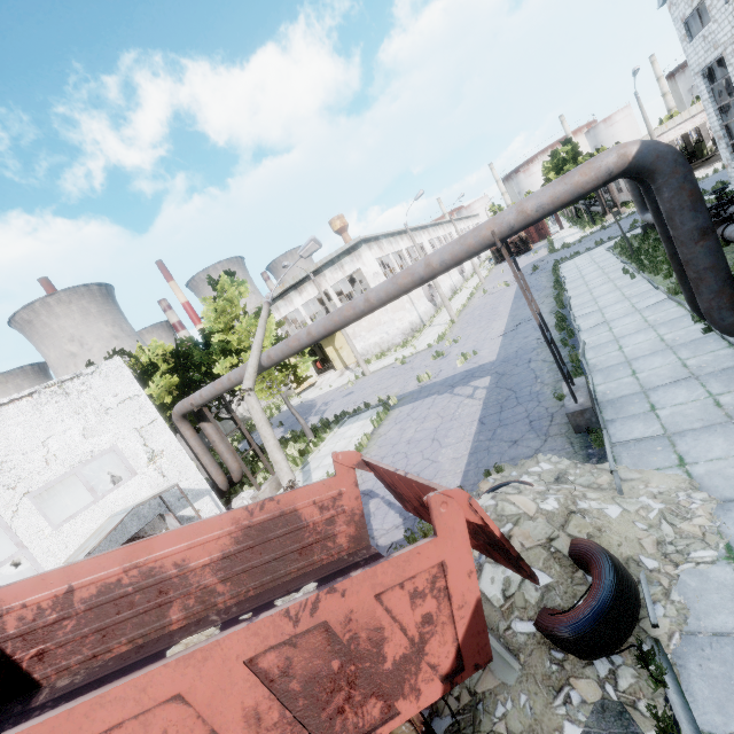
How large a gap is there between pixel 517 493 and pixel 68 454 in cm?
1325

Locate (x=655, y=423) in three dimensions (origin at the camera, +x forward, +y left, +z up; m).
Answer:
(7.66, -6.02, -1.18)

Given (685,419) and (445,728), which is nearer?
(445,728)

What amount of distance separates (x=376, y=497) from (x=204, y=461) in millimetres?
8605

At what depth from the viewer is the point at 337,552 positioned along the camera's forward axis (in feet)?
20.7

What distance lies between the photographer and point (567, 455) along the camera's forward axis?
323 inches

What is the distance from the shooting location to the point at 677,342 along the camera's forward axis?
10.1m

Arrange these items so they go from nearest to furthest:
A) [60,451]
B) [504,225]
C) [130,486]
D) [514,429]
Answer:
[504,225] → [514,429] → [60,451] → [130,486]

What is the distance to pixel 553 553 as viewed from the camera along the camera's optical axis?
17.3ft

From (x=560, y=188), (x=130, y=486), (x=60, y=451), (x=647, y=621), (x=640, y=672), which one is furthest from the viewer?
(x=130, y=486)

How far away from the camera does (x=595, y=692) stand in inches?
165

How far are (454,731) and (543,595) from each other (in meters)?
1.97

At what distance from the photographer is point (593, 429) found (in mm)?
7992

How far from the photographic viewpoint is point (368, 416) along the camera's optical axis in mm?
18875

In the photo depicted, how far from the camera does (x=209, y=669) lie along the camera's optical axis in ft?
9.03

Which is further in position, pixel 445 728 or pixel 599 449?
pixel 599 449

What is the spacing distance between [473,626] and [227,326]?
658 inches

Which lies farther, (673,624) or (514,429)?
(514,429)

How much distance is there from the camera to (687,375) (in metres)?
8.52

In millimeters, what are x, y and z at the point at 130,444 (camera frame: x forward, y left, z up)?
(13180, 8505, -2780)

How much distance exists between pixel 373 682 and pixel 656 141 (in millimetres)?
9008

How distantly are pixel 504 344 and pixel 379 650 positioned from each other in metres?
16.6

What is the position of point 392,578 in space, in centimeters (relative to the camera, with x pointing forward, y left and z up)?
(341, -24, -197)
